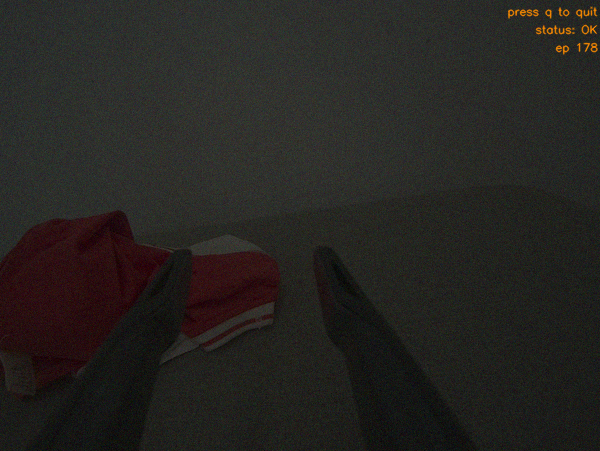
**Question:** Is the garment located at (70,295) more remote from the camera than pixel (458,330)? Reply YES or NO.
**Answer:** NO

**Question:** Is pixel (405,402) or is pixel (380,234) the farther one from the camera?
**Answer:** Pixel (380,234)

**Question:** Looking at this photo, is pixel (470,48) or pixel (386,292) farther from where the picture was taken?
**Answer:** Pixel (470,48)

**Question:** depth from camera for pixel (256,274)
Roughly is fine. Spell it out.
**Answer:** Twenty-five centimetres

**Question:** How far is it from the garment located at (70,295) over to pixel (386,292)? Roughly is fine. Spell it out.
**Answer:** Twenty-five centimetres

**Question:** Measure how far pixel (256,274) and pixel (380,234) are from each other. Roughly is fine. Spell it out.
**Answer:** Eighteen centimetres

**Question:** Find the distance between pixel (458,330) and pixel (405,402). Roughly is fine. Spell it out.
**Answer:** Twenty centimetres

